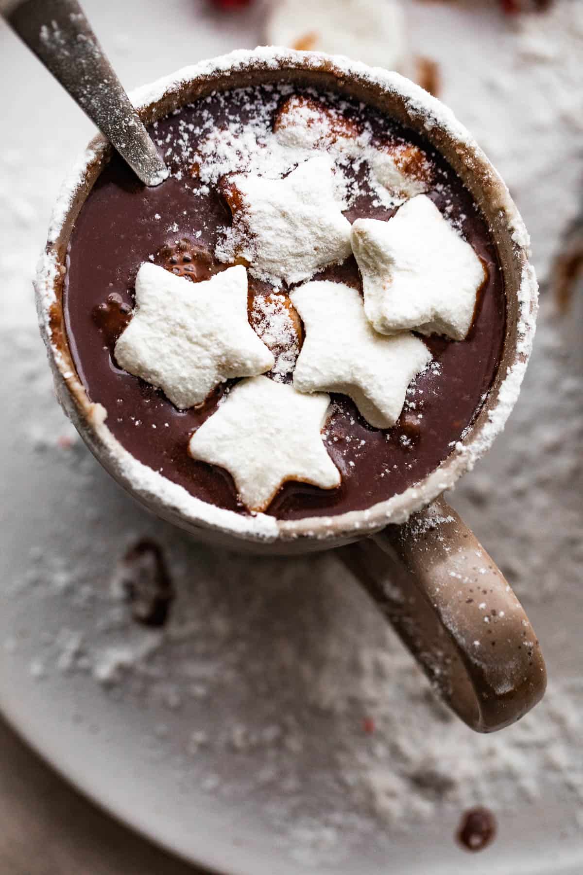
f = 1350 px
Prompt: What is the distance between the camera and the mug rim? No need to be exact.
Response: It's 24 centimeters away.

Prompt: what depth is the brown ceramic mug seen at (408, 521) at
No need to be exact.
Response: Looks like 24 centimeters.

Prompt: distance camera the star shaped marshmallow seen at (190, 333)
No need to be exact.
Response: Depth: 23 centimeters.

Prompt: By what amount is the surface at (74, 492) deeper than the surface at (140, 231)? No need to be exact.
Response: The surface at (74, 492) is farther by 8 centimeters.

